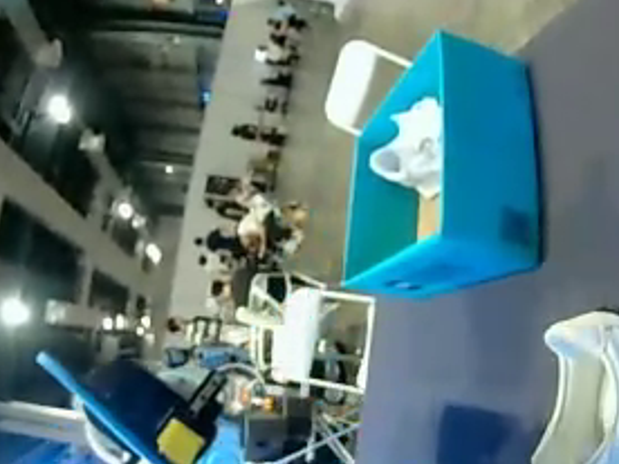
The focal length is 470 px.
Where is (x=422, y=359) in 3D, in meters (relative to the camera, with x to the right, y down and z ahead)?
(0.196, 0.213, 0.774)

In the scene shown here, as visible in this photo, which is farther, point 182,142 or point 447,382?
point 182,142

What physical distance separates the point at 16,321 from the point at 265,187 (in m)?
4.319

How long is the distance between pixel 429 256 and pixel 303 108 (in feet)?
21.922

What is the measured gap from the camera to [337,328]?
401.5cm

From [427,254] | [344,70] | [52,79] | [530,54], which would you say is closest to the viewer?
[427,254]

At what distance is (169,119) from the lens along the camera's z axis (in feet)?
24.800

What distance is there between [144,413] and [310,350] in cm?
188.5

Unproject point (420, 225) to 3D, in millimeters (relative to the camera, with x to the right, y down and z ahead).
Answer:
(209, -18, 884)

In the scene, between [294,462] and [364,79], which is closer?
[364,79]

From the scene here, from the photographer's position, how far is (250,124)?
733.7cm

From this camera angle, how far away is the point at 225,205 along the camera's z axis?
23.337 feet

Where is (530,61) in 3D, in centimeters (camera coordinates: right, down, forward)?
(30.9, -26.0, 59.7)

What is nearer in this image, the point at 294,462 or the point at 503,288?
the point at 503,288

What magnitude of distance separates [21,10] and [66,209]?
131.39 inches

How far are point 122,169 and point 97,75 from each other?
174.5 cm

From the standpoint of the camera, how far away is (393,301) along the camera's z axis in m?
0.967

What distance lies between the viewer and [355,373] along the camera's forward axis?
10.973ft

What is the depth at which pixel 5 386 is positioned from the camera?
5651mm

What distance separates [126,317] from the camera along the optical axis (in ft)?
23.150

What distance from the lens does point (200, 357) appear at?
3502 millimetres

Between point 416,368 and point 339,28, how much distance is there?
6156 millimetres

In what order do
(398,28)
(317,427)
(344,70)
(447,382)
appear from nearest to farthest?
(447,382) < (344,70) < (317,427) < (398,28)
